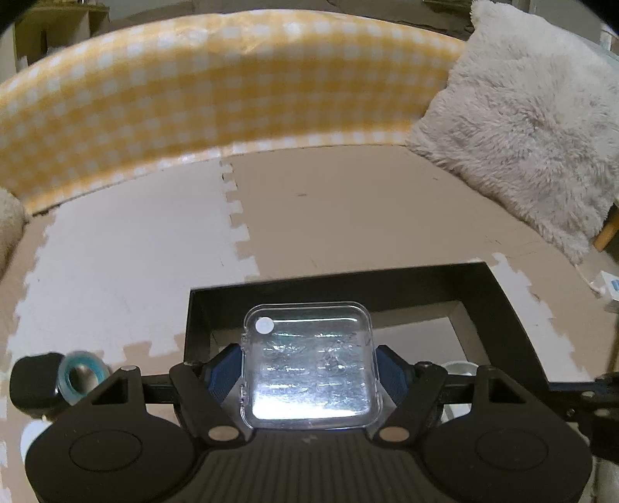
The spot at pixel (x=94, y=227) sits 28.6 cm from the camera.
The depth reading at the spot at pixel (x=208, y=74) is 27.0 cm.
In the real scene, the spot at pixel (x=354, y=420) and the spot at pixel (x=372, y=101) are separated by 44.4 cm, point to point.
